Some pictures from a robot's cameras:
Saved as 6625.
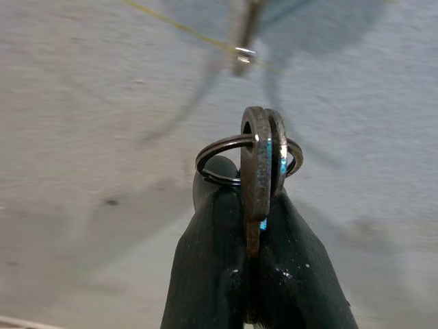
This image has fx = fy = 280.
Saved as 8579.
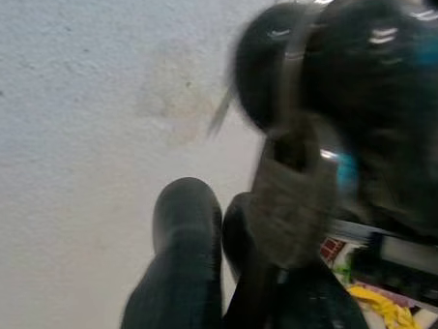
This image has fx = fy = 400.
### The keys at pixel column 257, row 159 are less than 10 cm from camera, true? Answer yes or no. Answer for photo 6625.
Yes

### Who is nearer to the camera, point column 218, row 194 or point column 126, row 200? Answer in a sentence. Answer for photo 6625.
Weighing point column 218, row 194 against point column 126, row 200 for camera distance, the nearer is point column 218, row 194.

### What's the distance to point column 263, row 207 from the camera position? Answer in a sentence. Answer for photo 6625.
The distance between the lens and point column 263, row 207 is 6.4 cm.

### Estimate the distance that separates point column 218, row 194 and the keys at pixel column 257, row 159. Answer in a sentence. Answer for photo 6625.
The real-world distance between point column 218, row 194 and the keys at pixel column 257, row 159 is approximately 1.9 cm.

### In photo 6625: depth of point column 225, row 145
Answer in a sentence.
Along the camera's viewing axis, point column 225, row 145 is 7.5 cm out.

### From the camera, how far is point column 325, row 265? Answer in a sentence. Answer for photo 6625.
Point column 325, row 265 lies at roughly 6.3 cm from the camera.

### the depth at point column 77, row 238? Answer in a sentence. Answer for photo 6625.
The estimated depth of point column 77, row 238 from the camera is 20.9 cm.

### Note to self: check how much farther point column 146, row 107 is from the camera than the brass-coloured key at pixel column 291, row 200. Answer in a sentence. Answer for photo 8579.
The front-to-back separation from the brass-coloured key at pixel column 291, row 200 back to point column 146, row 107 is 23.2 cm.

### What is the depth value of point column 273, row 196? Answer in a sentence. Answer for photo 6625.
The z-distance from the camera to point column 273, row 196 is 7.1 cm.

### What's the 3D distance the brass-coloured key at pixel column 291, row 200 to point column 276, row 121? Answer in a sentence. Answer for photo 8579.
The real-world distance between the brass-coloured key at pixel column 291, row 200 and point column 276, row 121 is approximately 1.3 cm.

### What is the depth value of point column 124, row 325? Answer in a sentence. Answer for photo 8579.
Point column 124, row 325 appears at a camera distance of 6.1 cm.

